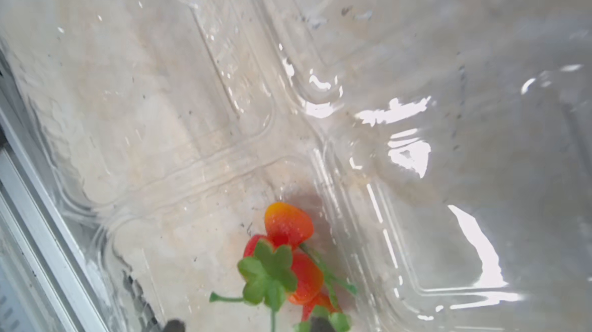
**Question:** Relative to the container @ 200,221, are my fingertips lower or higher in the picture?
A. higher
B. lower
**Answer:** B.

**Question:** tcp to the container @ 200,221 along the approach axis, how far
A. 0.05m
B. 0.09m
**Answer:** B.

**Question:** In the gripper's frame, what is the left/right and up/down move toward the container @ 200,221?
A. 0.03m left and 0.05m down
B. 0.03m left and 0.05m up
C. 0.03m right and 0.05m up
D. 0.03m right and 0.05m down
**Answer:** A.

